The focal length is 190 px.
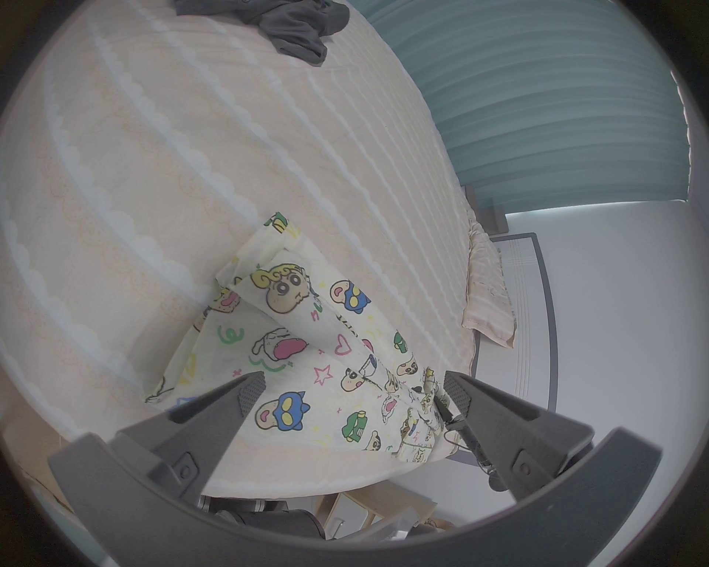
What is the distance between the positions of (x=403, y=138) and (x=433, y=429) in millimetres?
728

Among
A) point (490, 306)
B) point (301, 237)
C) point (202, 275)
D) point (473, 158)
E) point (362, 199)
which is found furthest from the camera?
point (473, 158)

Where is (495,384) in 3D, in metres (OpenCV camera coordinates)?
(0.727, 0.514, 0.768)

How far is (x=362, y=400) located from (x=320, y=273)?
0.170 meters

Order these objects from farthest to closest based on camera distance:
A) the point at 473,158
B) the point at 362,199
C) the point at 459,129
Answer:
the point at 473,158 > the point at 459,129 > the point at 362,199

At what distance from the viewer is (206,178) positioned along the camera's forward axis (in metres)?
0.121

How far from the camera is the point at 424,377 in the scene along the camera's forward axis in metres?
0.369

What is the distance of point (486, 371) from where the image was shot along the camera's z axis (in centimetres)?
82.6

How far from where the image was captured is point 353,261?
9.59 inches

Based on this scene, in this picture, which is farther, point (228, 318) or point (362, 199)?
point (362, 199)

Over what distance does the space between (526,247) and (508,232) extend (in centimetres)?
22.7

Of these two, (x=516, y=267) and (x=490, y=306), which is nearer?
(x=490, y=306)

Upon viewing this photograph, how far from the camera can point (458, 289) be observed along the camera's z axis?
2.136 feet

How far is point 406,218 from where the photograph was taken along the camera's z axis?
367mm

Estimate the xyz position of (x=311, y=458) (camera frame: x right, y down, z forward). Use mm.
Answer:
(-49, 203, 170)

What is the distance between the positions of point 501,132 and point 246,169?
158.6 cm

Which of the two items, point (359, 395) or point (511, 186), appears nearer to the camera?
point (359, 395)

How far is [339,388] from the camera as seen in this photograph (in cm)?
19.7

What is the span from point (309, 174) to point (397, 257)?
0.198m

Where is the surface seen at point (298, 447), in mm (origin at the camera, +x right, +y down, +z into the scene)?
(-59, 175, 162)

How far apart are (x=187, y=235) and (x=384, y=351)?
0.891 ft

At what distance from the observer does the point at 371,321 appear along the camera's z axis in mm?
258

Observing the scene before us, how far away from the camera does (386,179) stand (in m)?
0.325
